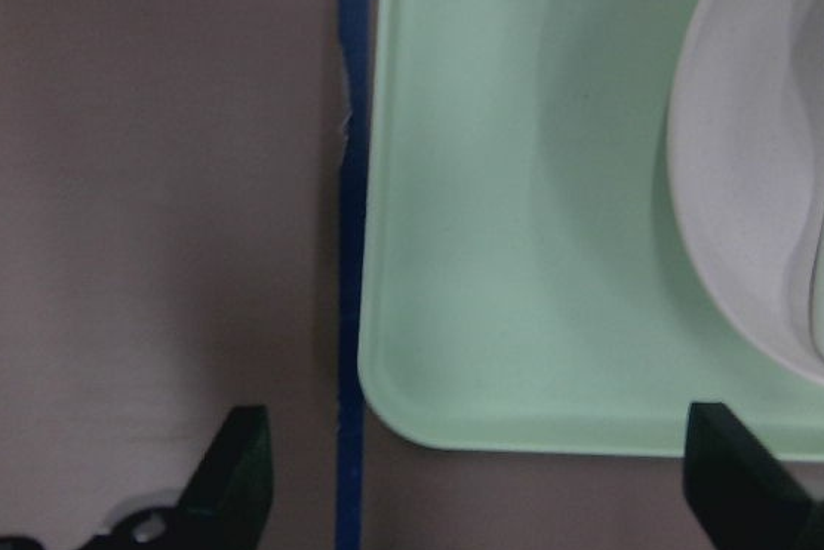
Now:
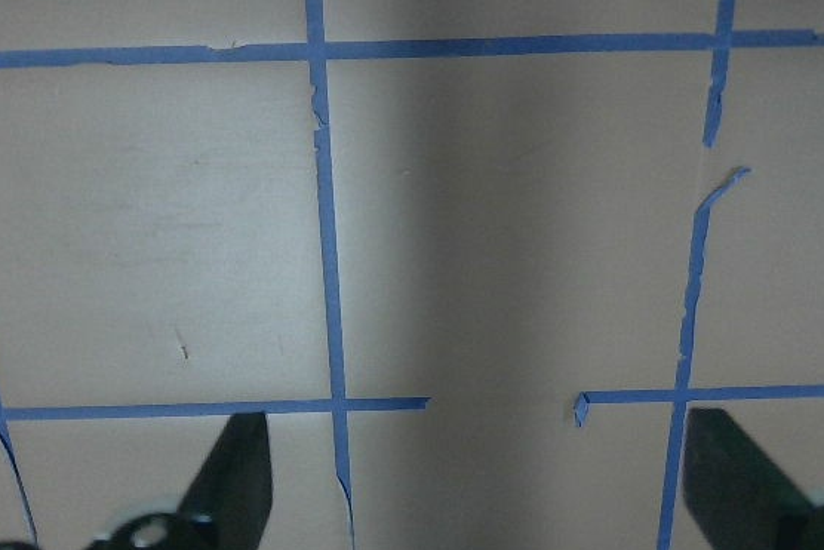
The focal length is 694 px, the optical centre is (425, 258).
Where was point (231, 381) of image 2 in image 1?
out of view
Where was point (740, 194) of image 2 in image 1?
out of view
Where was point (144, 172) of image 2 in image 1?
out of view
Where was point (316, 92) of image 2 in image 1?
out of view
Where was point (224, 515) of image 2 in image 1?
on the gripper
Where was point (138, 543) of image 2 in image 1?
on the gripper
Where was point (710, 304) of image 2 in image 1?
out of view
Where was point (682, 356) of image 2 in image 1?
out of view
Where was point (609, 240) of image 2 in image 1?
out of view
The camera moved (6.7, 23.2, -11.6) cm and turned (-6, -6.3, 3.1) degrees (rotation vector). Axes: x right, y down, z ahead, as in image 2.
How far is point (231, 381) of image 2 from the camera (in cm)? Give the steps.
Same point in image 1: out of view, so can't triangulate
Depth ≈ 47.4 cm
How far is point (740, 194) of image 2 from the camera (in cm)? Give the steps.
Same point in image 1: out of view, so can't triangulate
Depth ≈ 43.7 cm
